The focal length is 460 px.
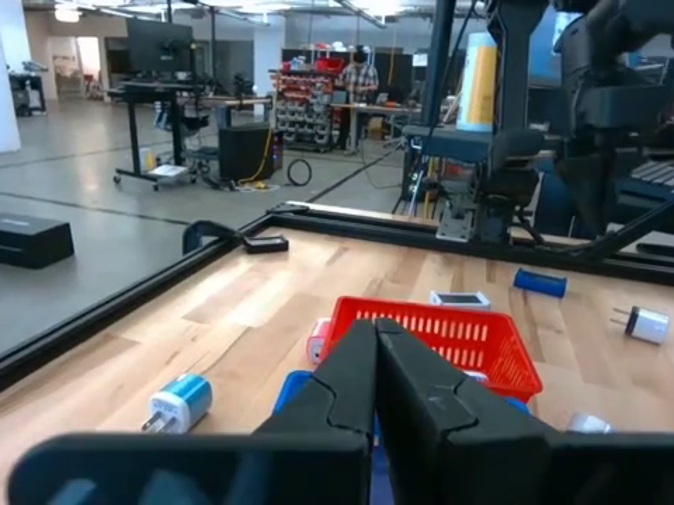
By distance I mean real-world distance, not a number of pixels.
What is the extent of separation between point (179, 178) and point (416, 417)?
464.4cm

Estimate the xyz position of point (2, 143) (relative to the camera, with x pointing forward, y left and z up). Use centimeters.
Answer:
(469.6, 351.2, 114.0)

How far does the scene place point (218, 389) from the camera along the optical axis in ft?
1.221

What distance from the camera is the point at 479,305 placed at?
1.674 feet

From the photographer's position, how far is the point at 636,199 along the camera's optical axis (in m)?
0.855

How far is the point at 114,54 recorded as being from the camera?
5011 millimetres

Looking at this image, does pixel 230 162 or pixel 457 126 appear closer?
pixel 457 126

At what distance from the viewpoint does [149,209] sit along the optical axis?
3.529 metres

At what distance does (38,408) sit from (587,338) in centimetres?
51.3

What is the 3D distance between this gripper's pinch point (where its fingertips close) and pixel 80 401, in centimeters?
33.0

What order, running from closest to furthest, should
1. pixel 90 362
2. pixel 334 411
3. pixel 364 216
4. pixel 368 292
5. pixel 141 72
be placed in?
pixel 334 411, pixel 90 362, pixel 368 292, pixel 364 216, pixel 141 72

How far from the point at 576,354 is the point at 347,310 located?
0.238m

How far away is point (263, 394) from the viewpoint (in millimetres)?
370

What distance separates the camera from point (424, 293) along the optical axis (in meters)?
0.568

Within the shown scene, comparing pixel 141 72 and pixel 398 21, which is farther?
pixel 398 21

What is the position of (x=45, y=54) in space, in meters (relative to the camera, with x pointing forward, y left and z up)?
(4.972, 3.226, 2.198)

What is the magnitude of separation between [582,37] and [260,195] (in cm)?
373.8

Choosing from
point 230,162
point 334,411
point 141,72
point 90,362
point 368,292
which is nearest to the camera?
point 334,411

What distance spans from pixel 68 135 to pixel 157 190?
217.4 centimetres

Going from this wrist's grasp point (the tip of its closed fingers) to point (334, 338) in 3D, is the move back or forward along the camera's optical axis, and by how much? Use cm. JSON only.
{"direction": "forward", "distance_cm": 25.8}

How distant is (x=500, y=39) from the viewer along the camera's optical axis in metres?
0.665

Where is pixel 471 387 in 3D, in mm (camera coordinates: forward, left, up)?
(70, -21, -21)

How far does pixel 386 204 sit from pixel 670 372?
10.532ft

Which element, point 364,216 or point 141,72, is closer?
point 364,216

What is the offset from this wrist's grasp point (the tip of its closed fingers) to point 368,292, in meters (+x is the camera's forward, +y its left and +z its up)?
(0.454, -0.030, -0.029)

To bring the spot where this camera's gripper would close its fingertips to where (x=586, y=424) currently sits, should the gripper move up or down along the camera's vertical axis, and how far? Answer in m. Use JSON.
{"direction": "down", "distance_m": 0.099}

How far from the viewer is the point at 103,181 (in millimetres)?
4224
